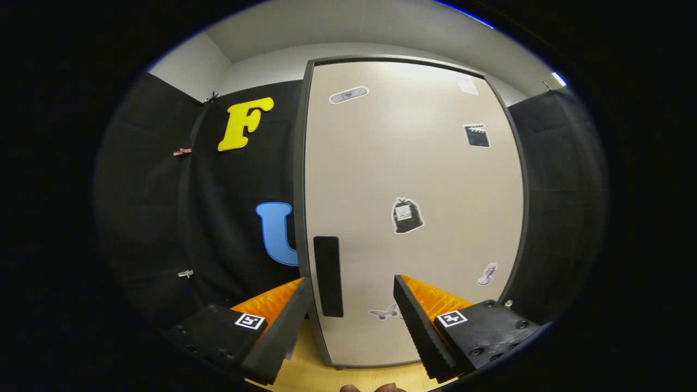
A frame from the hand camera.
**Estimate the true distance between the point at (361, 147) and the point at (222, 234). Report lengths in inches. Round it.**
Approximately 28 in.

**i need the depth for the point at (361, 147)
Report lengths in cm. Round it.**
Approximately 25 cm.

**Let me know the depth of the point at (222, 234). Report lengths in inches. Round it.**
Approximately 23 in.

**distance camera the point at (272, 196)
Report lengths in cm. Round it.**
Approximately 65 cm.

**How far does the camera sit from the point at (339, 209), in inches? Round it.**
Approximately 10 in.

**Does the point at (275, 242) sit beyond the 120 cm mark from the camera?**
No.

